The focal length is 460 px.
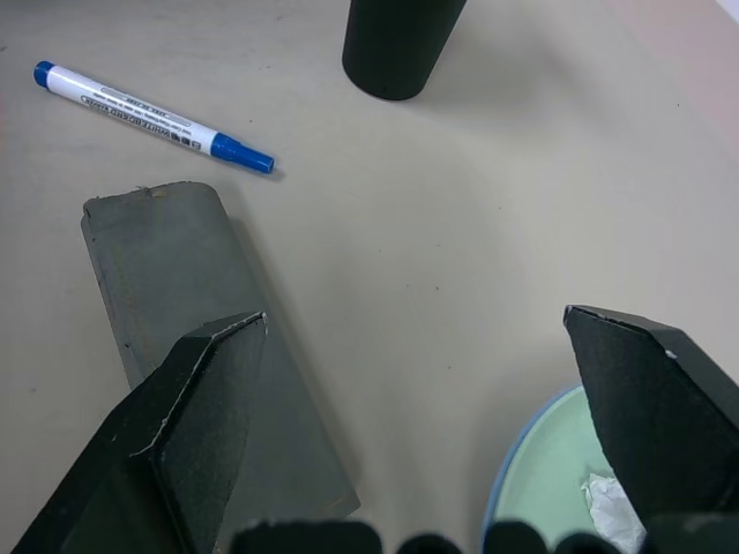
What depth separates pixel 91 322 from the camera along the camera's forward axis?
18.1 cm

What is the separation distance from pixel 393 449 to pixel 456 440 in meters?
0.029

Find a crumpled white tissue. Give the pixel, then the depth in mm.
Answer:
(612, 508), 185 mm

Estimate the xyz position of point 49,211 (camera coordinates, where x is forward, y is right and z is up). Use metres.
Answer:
(0.197, -0.138, 0.028)

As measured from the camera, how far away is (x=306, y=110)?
0.864 ft

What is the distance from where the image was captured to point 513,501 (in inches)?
6.82

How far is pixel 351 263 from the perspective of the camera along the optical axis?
0.222 meters

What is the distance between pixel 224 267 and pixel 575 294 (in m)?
0.184

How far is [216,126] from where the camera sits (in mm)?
242

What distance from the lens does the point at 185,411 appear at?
0.066 m

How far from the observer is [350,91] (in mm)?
279

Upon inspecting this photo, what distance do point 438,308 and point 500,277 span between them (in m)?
0.043

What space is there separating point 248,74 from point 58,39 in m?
0.100

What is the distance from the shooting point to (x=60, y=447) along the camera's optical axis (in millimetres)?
158

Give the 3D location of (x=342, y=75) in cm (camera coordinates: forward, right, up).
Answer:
(28.5, -1.3, 12.6)

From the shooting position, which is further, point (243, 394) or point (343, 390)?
point (343, 390)

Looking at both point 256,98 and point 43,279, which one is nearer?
point 43,279

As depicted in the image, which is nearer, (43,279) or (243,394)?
(243,394)
